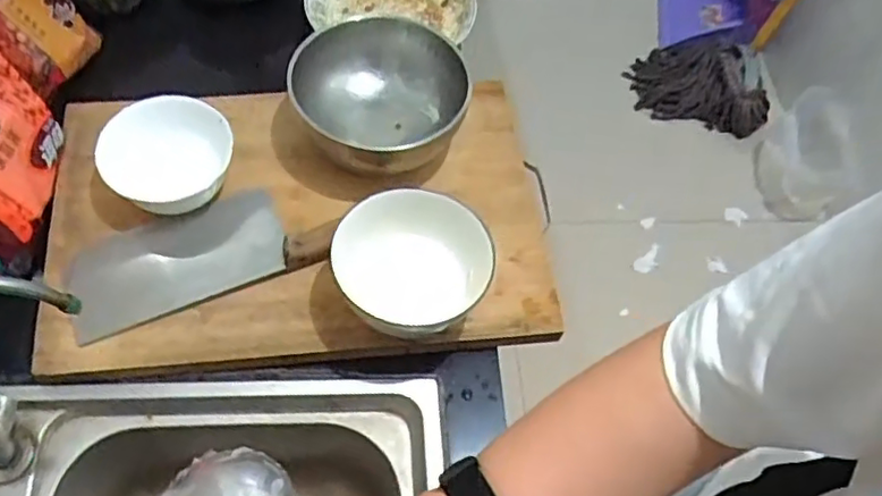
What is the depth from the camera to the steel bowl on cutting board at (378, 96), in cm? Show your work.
Edge pixels: (287, 94), (471, 94)
Real size parallel to the image plane ≈ 18.0 cm
Size in the image = 471 - 287 = 184 px
Focal length ≈ 700 px
Depth = focal length * real size / size in the image = 700 * 18.0 / 184 = 68.5 cm
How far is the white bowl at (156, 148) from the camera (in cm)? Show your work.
Edge pixels: (94, 153), (233, 153)
Real size parallel to the image plane ≈ 13.2 cm
Size in the image = 233 - 94 = 139 px
Depth = focal length * real size / size in the image = 700 * 13.2 / 139 = 66.5 cm
